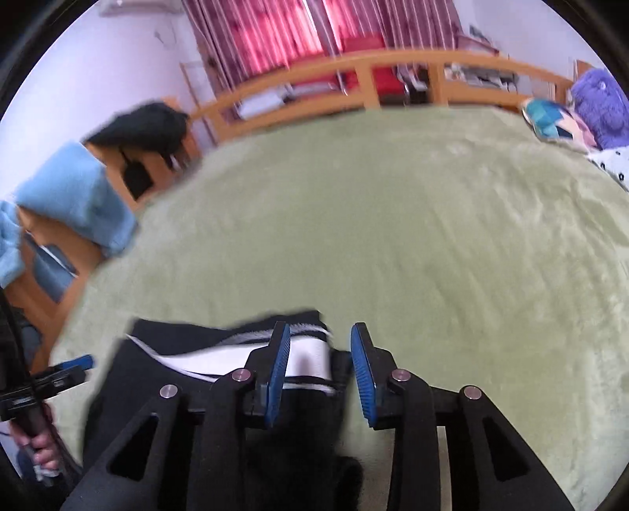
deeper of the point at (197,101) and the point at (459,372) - The point at (197,101).
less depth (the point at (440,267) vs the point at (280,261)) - The point at (440,267).
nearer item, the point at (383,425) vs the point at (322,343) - The point at (383,425).
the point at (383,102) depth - 1282mm.
